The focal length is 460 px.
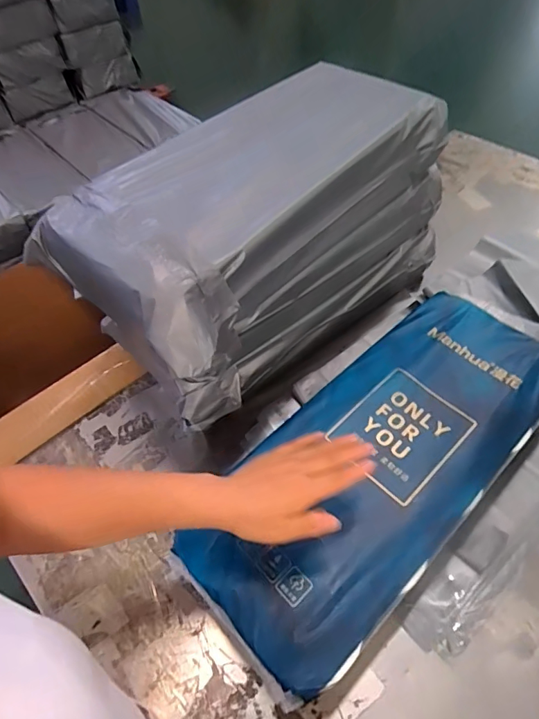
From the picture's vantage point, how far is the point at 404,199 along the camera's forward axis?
28.44 inches

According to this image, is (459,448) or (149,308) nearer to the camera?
(149,308)

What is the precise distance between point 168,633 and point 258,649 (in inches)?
5.95

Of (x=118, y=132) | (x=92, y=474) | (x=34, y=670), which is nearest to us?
(x=34, y=670)

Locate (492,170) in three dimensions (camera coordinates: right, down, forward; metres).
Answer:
(0.536, -0.456, 1.107)

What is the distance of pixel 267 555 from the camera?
0.489 metres

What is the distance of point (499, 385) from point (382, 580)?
30.1 centimetres

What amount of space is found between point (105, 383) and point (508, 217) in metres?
0.899

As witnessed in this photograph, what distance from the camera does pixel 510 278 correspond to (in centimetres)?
82.0

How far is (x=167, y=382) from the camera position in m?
0.775

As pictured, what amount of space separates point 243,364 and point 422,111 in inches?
17.35

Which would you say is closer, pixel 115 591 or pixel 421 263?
pixel 115 591

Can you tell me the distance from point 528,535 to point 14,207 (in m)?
1.311

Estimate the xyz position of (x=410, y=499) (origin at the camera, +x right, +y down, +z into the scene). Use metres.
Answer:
(0.159, 0.158, 0.519)

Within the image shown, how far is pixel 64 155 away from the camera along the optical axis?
4.584 feet

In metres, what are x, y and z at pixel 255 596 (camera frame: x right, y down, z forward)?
(-0.014, 0.243, 0.472)

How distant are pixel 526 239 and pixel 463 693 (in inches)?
31.96

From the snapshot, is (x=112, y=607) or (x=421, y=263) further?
(x=421, y=263)

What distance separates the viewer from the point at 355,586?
0.466 m

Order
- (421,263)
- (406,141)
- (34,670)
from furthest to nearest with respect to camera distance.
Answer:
(421,263)
(406,141)
(34,670)

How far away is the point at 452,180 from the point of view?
1.092 metres

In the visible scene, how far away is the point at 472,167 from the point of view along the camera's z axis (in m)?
1.121

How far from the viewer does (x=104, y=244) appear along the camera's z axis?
0.483 m
